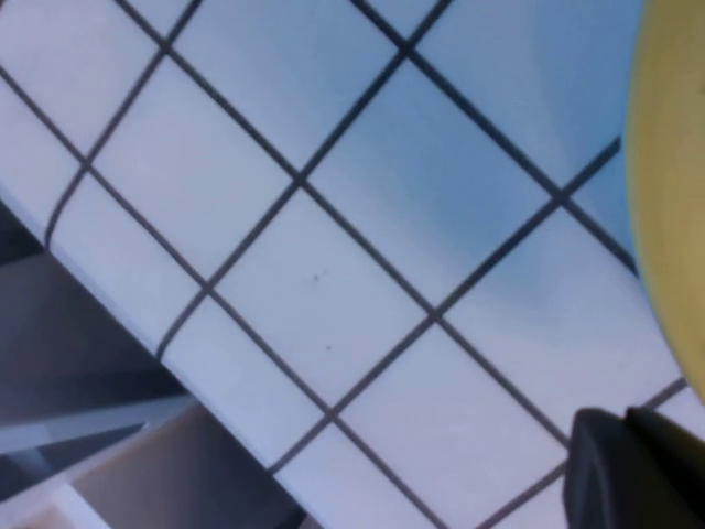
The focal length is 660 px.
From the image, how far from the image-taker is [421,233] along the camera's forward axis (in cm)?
19.1

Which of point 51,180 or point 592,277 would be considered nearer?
point 592,277

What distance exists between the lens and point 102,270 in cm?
23.3

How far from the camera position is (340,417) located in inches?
8.53

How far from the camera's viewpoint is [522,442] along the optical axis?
0.644 ft

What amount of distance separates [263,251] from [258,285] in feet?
0.039

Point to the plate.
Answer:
[675,166]

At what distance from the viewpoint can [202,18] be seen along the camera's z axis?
19.2cm

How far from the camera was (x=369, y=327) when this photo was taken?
0.670 ft

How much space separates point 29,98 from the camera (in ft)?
0.727

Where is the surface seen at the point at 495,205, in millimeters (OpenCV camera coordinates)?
(41, -18, 181)

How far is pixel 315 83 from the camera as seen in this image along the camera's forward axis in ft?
0.616

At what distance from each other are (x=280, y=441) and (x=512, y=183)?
116mm

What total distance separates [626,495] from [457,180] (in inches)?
4.38

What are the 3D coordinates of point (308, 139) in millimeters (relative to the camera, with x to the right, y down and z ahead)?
(-10, -39, 194)

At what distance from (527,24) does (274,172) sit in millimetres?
81
